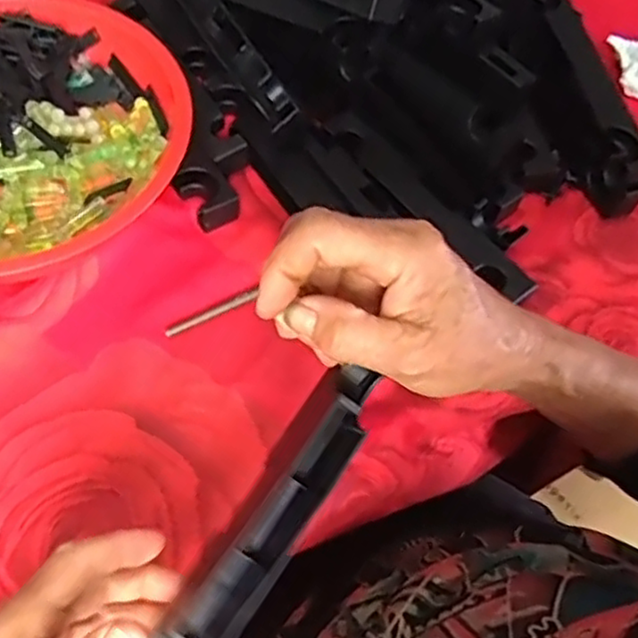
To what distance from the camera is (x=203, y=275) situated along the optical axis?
0.492 m

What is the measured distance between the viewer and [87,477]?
0.407 metres

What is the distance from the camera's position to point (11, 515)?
38.9cm

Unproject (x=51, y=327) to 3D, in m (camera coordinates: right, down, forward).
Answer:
(-0.177, 0.006, 0.457)

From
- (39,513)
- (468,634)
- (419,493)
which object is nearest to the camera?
(468,634)

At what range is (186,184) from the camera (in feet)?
1.736

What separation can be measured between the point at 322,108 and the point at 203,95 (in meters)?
0.093

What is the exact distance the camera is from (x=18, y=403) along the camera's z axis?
430mm

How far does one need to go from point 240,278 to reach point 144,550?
0.227 metres

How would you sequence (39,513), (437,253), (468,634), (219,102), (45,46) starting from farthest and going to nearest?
(219,102) > (45,46) > (39,513) > (468,634) > (437,253)

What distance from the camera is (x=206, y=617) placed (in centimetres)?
31.3

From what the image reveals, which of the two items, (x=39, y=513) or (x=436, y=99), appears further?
(x=436, y=99)

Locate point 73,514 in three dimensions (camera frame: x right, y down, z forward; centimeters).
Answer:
(-14.2, 11.3, 39.3)

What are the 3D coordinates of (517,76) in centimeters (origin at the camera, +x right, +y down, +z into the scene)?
(15.0, -18.3, 57.8)

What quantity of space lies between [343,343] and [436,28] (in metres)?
0.383

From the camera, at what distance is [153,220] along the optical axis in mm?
523

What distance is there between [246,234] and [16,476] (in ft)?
0.747

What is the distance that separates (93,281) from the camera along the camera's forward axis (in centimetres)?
48.3

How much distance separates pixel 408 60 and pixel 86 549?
438mm

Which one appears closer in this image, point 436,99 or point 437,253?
point 437,253

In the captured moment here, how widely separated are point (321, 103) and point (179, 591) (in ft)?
1.312

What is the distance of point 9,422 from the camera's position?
16.58 inches

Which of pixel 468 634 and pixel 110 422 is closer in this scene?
pixel 468 634
